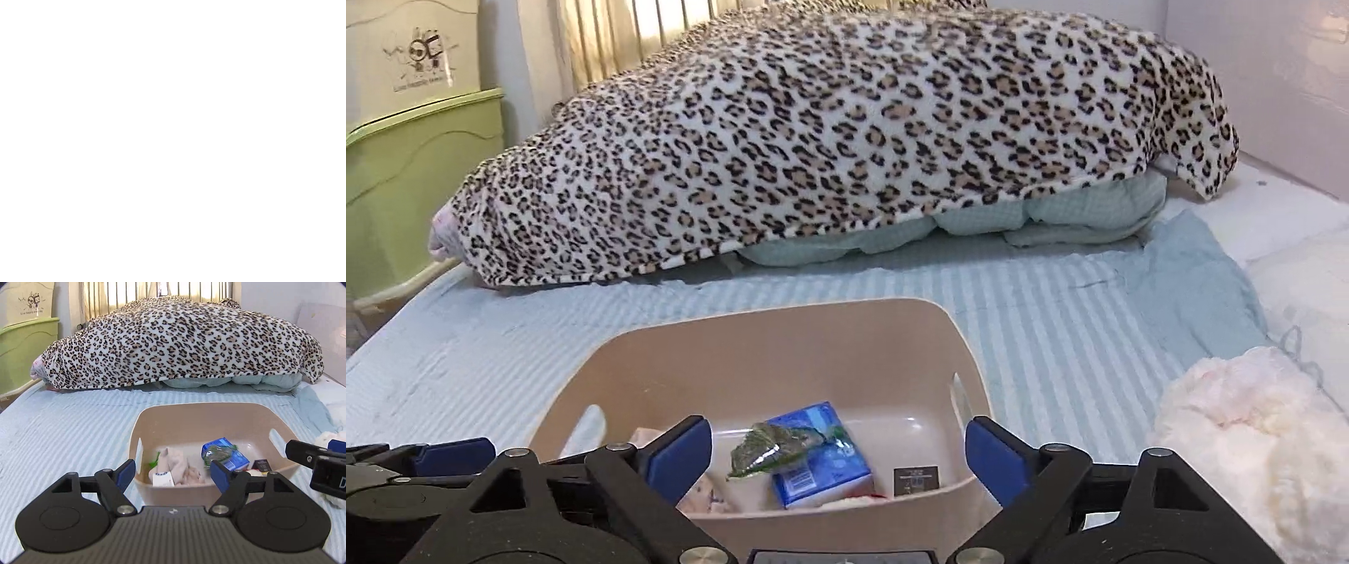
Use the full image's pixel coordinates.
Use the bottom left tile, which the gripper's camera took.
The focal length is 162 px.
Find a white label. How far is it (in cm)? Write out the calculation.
Pixel: (163, 478)
Edge pixels: (152, 481), (173, 478)
Size in pixels = √((173 - 152)² + (481 - 478)²) = 21 px
Actual size ≈ 3.4 cm
Depth = focal length · actual size / size in pixels = 162 · 3.4 / 21 = 26.2 cm
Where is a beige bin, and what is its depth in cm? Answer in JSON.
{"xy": [216, 416], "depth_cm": 36.0}
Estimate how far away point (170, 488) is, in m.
0.177
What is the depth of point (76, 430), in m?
0.432
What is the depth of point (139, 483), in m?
0.182
